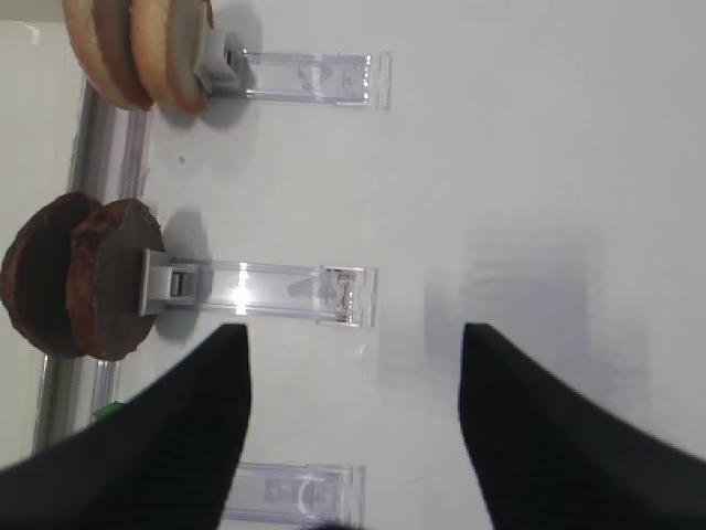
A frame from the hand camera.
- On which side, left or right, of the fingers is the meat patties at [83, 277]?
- left
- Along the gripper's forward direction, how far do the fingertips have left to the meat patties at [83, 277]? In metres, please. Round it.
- approx. 0.14 metres
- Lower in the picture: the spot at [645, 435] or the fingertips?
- the spot at [645, 435]
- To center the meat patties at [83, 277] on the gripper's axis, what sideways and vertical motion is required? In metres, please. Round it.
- 0.13 metres to the left and 0.04 metres down
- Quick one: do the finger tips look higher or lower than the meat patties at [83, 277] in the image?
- lower
